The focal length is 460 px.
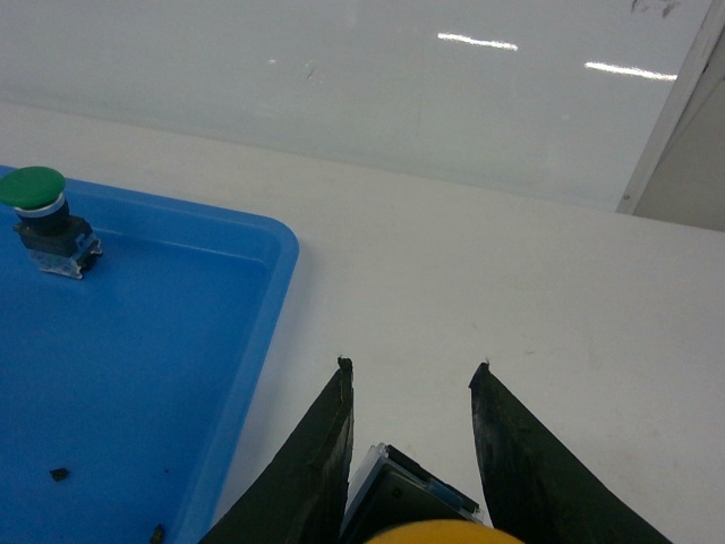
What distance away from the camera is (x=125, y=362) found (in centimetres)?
29.9

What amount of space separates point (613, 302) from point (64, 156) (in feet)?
1.729

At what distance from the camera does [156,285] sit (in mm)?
342

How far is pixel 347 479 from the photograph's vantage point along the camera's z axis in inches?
3.51

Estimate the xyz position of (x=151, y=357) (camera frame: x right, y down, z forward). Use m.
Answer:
(-0.145, 0.050, 0.304)

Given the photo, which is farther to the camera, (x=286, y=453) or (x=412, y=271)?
(x=412, y=271)

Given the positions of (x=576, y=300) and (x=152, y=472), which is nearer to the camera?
(x=152, y=472)

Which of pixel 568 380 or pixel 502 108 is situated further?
pixel 502 108

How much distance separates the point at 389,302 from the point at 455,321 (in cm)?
5.5

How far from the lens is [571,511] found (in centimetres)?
6.3

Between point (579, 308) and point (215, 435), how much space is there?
0.309m

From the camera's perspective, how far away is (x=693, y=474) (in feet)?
1.005

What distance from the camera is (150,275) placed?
1.137 ft

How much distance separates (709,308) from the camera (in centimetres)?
41.5

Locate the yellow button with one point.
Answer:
(444, 533)

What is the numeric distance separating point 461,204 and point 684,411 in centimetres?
26.0

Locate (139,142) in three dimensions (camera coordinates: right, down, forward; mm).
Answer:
(-235, -145, 466)

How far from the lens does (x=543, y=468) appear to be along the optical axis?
7.0 centimetres
